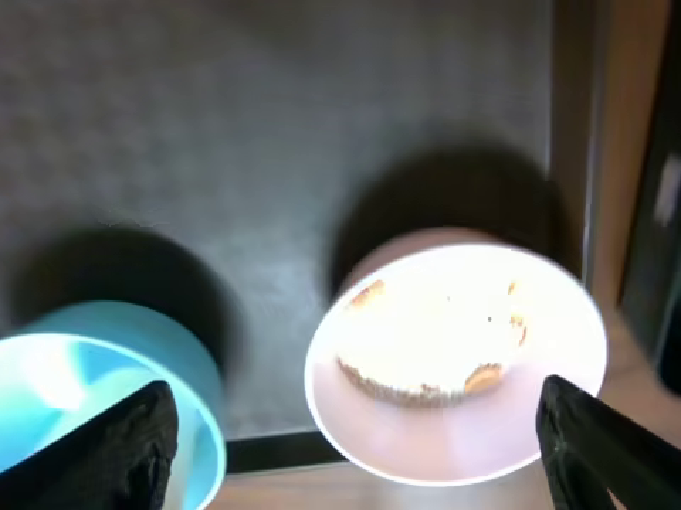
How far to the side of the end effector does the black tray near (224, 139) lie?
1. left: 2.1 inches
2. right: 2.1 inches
1
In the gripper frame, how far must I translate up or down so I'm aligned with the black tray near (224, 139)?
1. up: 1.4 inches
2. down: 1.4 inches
1
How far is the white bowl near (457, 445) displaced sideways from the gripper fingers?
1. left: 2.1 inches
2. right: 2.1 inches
2
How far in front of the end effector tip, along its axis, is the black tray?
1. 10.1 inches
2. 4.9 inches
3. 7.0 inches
2
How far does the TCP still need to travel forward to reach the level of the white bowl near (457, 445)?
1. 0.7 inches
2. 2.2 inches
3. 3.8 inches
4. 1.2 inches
3
